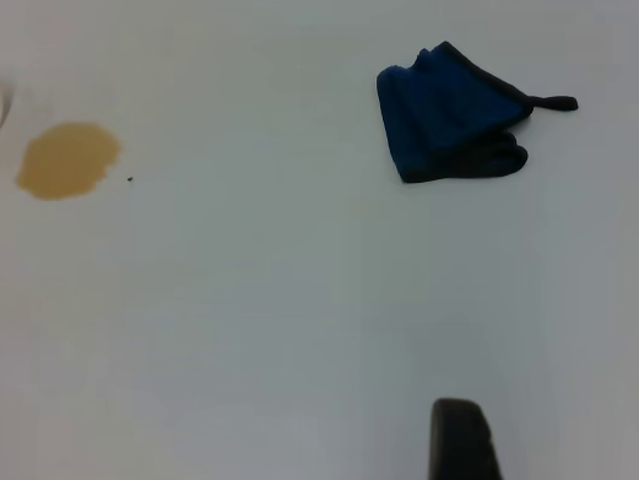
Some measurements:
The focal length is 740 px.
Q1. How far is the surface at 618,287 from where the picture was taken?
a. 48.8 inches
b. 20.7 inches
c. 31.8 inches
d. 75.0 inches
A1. b.

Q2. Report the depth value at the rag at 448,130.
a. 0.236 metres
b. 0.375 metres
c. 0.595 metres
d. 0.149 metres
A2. c.

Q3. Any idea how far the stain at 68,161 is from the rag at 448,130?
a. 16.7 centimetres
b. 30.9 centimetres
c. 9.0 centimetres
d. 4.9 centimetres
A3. b.

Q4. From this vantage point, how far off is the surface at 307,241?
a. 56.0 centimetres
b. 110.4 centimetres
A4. a.

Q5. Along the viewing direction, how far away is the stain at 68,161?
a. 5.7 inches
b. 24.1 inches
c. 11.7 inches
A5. b.

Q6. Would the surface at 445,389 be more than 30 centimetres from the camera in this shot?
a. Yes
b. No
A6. a.

